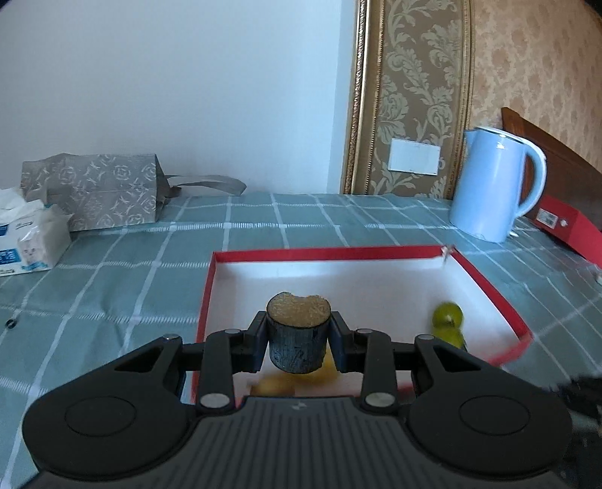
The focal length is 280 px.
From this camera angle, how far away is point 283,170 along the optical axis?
0.748 m

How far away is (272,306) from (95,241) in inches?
15.11

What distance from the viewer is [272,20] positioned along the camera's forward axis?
54.4 cm

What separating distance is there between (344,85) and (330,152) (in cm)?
19.5

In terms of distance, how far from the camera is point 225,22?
1.708 ft

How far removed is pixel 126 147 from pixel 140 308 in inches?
22.38

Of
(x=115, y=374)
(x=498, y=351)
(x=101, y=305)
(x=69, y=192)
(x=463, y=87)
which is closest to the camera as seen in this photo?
(x=115, y=374)

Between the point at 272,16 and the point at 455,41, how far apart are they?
0.534 meters

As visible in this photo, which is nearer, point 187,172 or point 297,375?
point 297,375

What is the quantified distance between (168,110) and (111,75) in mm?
210

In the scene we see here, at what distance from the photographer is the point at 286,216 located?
1.635ft

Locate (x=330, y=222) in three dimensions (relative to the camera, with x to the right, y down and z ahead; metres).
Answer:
(0.056, -0.049, 0.492)

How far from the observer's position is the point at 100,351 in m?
0.197

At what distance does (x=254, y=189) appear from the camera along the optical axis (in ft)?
2.472

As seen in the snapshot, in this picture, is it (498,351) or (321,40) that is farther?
(321,40)

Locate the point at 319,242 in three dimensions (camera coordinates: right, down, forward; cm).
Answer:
(3.1, -1.2, 42.0)

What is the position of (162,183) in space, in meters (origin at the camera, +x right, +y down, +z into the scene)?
(-0.251, -0.123, 0.468)

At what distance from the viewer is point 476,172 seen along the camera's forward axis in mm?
478

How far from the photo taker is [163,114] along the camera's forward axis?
23.64 inches

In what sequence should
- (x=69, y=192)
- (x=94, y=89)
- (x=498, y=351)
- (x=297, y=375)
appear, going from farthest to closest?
(x=94, y=89)
(x=69, y=192)
(x=498, y=351)
(x=297, y=375)

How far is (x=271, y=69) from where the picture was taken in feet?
2.002

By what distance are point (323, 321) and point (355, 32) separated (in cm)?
69.6

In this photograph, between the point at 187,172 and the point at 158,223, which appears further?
the point at 187,172
